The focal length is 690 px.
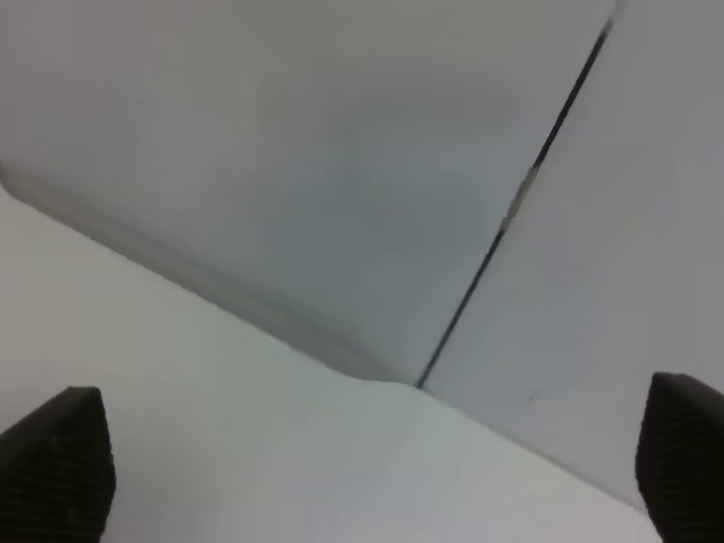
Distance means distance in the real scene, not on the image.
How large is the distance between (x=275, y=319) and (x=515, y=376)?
7.99 inches

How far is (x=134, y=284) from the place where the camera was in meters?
0.584

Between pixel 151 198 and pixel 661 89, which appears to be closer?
pixel 661 89

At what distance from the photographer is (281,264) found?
0.552 metres

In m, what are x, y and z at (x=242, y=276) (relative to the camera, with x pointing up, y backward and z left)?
(-0.004, -0.578, 0.102)

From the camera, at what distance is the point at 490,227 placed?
0.461 metres

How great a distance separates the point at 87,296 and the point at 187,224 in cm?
9.7

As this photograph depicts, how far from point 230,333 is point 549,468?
0.899ft

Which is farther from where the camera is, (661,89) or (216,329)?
(216,329)

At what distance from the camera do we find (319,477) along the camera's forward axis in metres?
0.476

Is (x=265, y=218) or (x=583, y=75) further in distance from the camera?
(x=265, y=218)

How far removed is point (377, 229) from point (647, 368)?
0.211 m

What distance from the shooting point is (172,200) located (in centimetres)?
55.9

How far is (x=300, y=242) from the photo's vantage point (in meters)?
0.530

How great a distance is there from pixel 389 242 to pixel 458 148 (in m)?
0.094

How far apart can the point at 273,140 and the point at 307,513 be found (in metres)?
0.253

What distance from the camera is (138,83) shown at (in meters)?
0.501

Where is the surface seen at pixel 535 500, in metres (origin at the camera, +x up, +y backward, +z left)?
(-0.167, -0.508, -0.125)

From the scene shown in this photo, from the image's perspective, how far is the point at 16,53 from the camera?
53.0 centimetres

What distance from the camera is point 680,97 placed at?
1.217 ft

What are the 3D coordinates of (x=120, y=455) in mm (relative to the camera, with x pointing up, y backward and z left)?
(-119, -451, 158)
